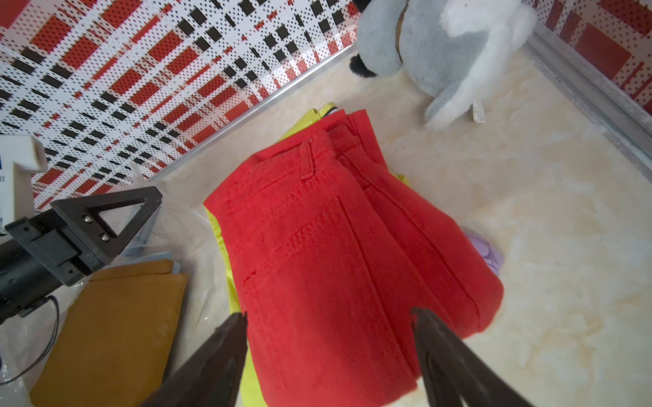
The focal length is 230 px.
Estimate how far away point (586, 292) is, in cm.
21.7
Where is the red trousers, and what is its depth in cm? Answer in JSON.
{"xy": [345, 252], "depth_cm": 15.4}
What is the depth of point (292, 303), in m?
0.162
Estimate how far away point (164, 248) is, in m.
0.506
